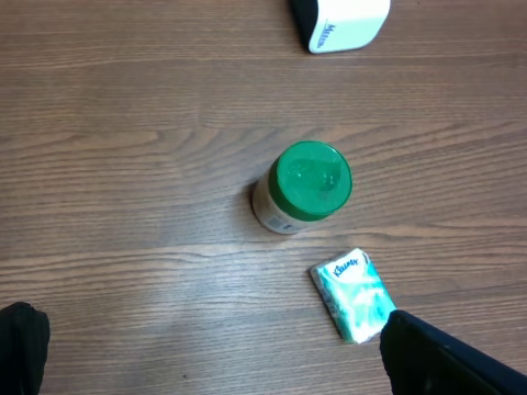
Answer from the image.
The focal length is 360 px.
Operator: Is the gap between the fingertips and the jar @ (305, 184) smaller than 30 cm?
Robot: Yes
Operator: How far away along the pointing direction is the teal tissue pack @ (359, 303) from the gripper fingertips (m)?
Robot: 0.178 m or so.
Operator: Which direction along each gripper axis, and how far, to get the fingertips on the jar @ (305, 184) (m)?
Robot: It's 0.075 m right, 0.044 m down and 0.192 m forward.
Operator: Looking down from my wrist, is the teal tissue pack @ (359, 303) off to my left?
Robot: No
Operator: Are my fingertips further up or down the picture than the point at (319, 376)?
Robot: In the picture, the fingertips appear further up.
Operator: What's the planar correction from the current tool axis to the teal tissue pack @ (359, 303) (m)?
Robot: Move 0.133 m right and 0.156 m down.
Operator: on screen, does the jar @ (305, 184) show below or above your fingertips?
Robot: The jar @ (305, 184) appears above the fingertips in the picture.
